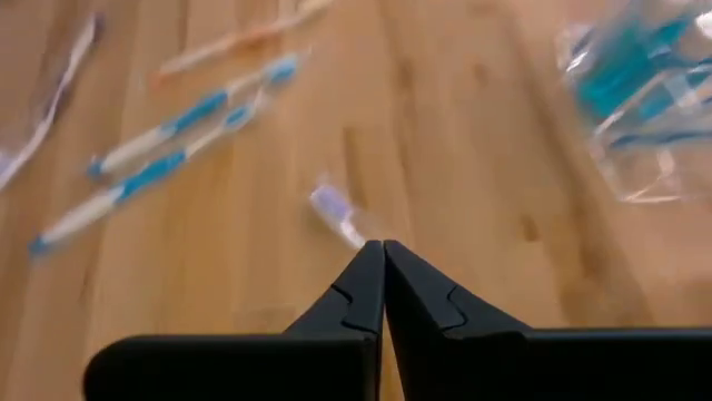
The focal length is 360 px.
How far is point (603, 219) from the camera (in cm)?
26.5
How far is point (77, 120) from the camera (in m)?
0.284
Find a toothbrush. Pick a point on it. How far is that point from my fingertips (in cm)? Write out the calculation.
Where the fingertips would meet: at (389, 258), depth: about 10.9 cm
Toothbrush: at (278, 71), depth: about 30.6 cm
Forward = object depth - fingertip depth = 30.6 - 10.9 = 19.7 cm
Right of the fingertips: about -7.4 cm
Down from the fingertips: about -12.4 cm
Total distance = sqrt(forward^2 + right^2 + down^2) = sqrt(19.7^2 + (-7.4)^2 + (-12.4)^2) = 24.4 cm
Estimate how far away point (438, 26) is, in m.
0.332
